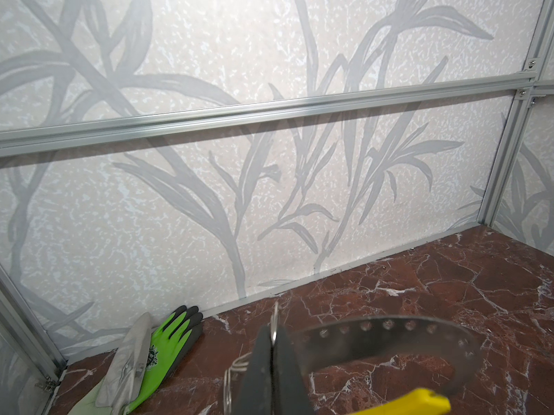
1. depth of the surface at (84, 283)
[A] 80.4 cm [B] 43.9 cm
[B] 43.9 cm
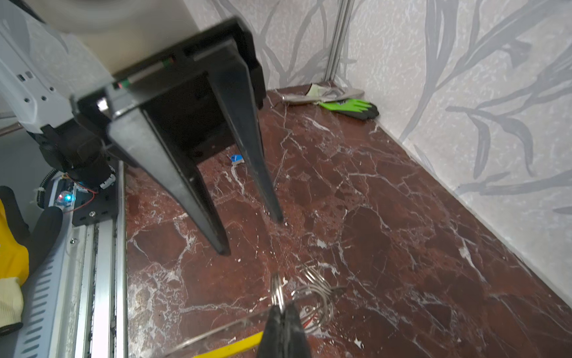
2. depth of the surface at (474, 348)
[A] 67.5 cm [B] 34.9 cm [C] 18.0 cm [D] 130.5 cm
[B] 34.9 cm
